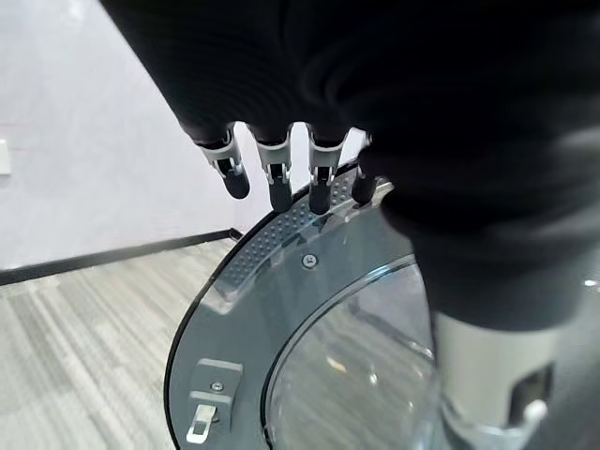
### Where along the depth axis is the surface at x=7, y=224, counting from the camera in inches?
29.3 in

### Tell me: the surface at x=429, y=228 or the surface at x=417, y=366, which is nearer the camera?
the surface at x=429, y=228

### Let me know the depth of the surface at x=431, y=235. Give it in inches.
2.6 in

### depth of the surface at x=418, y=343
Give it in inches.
6.6 in

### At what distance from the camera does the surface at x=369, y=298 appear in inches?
6.1 in

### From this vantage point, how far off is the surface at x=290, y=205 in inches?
6.5 in

